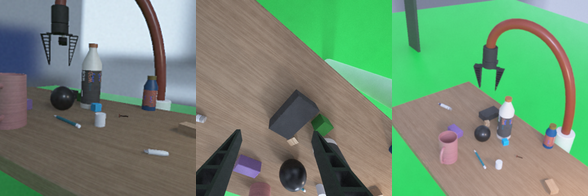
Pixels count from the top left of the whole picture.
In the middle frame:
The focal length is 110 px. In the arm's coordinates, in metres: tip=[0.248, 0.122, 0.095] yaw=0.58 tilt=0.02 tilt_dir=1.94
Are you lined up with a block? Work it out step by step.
Block: pixel (322, 124)
Spot straight below the gripper: (277, 90)
Offset right in the image ≈ 0.095 m
Offset up in the image ≈ -0.062 m
Image right, in the arm's axes = (cos(yaw), sin(yaw)) = (cos(0.58), sin(0.58)) = (0.836, 0.548)
Image up, in the arm's axes = (-sin(yaw), cos(yaw)) = (-0.548, 0.836)
Move = offset right · image right + offset up · image up = 0.095 · (0.836, 0.548) + (-0.062) · (-0.548, 0.836) = (0.113, 0.000) m
Goal = tip + move = (0.248, 0.122) + (0.113, 0.000) = (0.361, 0.122) m
Length of the move = √(0.113² + 0.000²) = 0.113 m
Lined up (within 0.02 m)? 0.113 ≥ 0.02, so no
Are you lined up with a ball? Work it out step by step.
Ball: pixel (292, 175)
Spot straight below the gripper: (277, 90)
Offset right in the image ≈ 0.042 m
Offset up in the image ≈ -0.197 m
Image right, in the arm's axes = (cos(yaw), sin(yaw)) = (cos(0.58), sin(0.58)) = (0.836, 0.548)
Image up, in the arm's axes = (-sin(yaw), cos(yaw)) = (-0.548, 0.836)
Move = offset right · image right + offset up · image up = 0.042 · (0.836, 0.548) + (-0.197) · (-0.548, 0.836) = (0.143, -0.142) m
Goal = tip + move = (0.248, 0.122) + (0.143, -0.142) = (0.391, -0.020) m
Length of the move = √(0.143² + (-0.142)²) = 0.202 m
Lined up (within 0.02 m)? 0.202 ≥ 0.02, so no
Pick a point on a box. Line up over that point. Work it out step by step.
Box: pixel (293, 115)
Spot straight below the gripper: (277, 90)
Offset right in the image ≈ 0.032 m
Offset up in the image ≈ -0.039 m
Image right, in the arm's axes = (cos(yaw), sin(yaw)) = (cos(0.58), sin(0.58)) = (0.836, 0.548)
Image up, in the arm's axes = (-sin(yaw), cos(yaw)) = (-0.548, 0.836)
Move = offset right · image right + offset up · image up = 0.032 · (0.836, 0.548) + (-0.039) · (-0.548, 0.836) = (0.048, -0.015) m
Goal = tip + move = (0.248, 0.122) + (0.048, -0.015) = (0.296, 0.107) m
Length of the move = √(0.048² + (-0.015)²) = 0.050 m
Lined up before moving (within 0.02 m)? 0.050 ≥ 0.02, so no
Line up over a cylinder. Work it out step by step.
Cylinder: pixel (320, 190)
Spot straight below the gripper: (277, 90)
Offset right in the image ≈ 0.151 m
Offset up in the image ≈ -0.343 m
Image right, in the arm's axes = (cos(yaw), sin(yaw)) = (cos(0.58), sin(0.58)) = (0.836, 0.548)
Image up, in the arm's axes = (-sin(yaw), cos(yaw)) = (-0.548, 0.836)
Move = offset right · image right + offset up · image up = 0.151 · (0.836, 0.548) + (-0.343) · (-0.548, 0.836) = (0.314, -0.204) m
Goal = tip + move = (0.248, 0.122) + (0.314, -0.204) = (0.562, -0.082) m
Length of the move = √(0.314² + (-0.204)²) = 0.374 m
Lined up before moving (within 0.02 m)? 0.374 ≥ 0.02, so no
